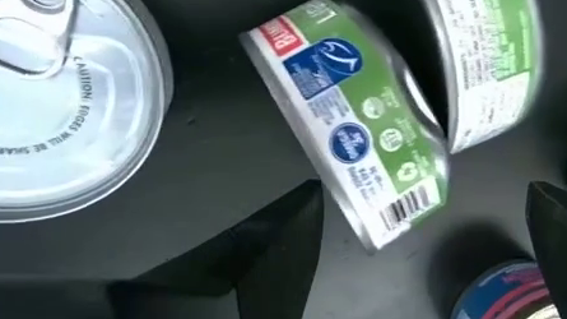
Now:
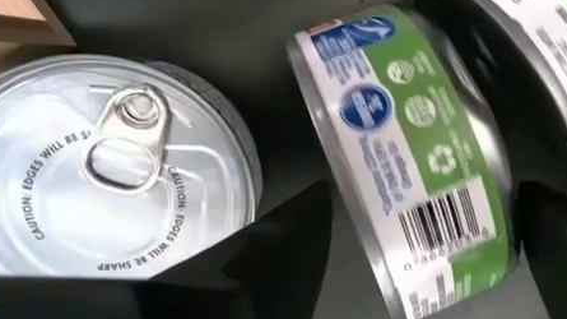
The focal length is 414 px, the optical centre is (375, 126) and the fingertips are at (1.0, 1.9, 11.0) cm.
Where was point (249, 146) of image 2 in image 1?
[161, 47]
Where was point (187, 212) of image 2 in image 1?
[93, 104]
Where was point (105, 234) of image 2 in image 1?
out of view
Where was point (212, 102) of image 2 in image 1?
out of view
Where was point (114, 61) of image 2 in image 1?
out of view
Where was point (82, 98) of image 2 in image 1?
out of view
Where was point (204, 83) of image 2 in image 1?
out of view
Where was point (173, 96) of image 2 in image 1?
out of view
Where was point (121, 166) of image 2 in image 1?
[19, 49]
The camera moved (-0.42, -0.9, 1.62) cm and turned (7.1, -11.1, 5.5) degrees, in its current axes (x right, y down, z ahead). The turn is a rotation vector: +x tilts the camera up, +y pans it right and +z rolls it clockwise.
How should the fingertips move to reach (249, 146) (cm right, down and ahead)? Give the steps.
Same point in image 1: (161, 47)
Lens distortion: small
Corrected for the turn = (161, 47) rotated by (-7.1, 11.1, -5.5) degrees = (253, 119)
Shift in y = 119 - 146 = -27 px
Pixels from centre = 119 - 126 = -7 px
Depth = (focal length · move down - pixels from centre · move ahead) / shift = (414 · (-0.9) - (-7) · 1.62) / (-27) = (-372.6 - (-11.34)) / (-27) = -361.26 / (-27) = 13.4 cm
Right of the camera = (x - centre x) · depth / focal length = (249 - 375) · 13.4 / 414 = -4.1 cm
Down from the camera = (y - centre y) · depth / focal length = (146 - 126) · 13.4 / 414 = 0.6 cm
From the fingertips = (right, down, depth) - fingertips = (-4.1, 0.6, 13.4) - (1.0, 1.9, 11.0) = (-5.1, -1.3, 2.4) cm
Is that point where the fingertips would close? no
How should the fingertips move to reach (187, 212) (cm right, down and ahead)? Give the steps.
Same point in image 1: (93, 104)
Lens distortion: small
Corrected for the turn = (93, 104) rotated by (-7.1, 11.1, -5.5) degrees = (198, 176)
Shift in y = 176 - 212 = -36 px
Pixels from centre = 176 - 126 = 50 px
Depth = (focal length · move down - pixels from centre · move ahead) / shift = (414 · (-0.9) - 50 · 1.62) / (-36) = (-372.6 - 81) / (-36) = -453.6 / (-36) = 12.6 cm
Right of the camera = (x - centre x) · depth / focal length = (187 - 375) · 12.6 / 414 = -5.7 cm
Down from the camera = (y - centre y) · depth / focal length = (212 - 126) · 12.6 / 414 = 2.6 cm
From the fingertips = (right, down, depth) - fingertips = (-5.7, 2.6, 12.6) - (1.0, 1.9, 11.0) = (-6.7, 0.7, 1.6) cm
Is that point where the fingertips would close? no
